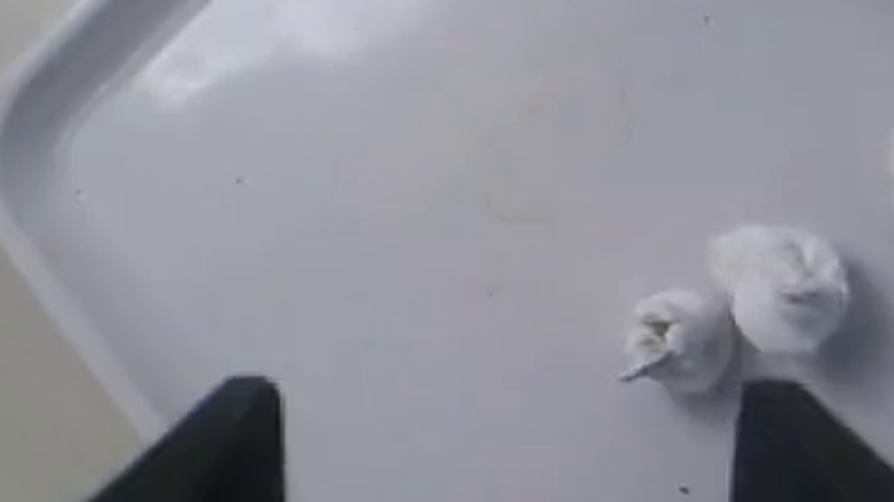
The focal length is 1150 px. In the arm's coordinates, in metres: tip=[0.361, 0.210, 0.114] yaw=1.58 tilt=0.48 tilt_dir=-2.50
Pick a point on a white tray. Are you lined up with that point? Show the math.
White tray: at (533, 5)
Going straight down, the gripper lands at: (669, 333)
Error right in the picture: about -0.031 m
Error up in the picture: about 0.067 m
Picture right, in the arm's axes = (cos(yaw), sin(yaw)) = (cos(1.58), sin(1.58)) = (-0.009, 1.000)
Picture up, in the arm's axes = (-sin(yaw), cos(yaw)) = (-1.000, -0.009)
Move = error right * picture right + error up * picture up = -0.031 * (-0.009, 1.000) + 0.067 * (-1.000, -0.009) = (-0.067, -0.032) m
New position = tip + move = (0.361, 0.210) + (-0.067, -0.032) = (0.294, 0.178) m
Distance to move = sqrt((-0.067)^2 + (-0.032)^2) = 0.074 m
Lined up (within 0.02 m)? 0.074 >= 0.02, so no
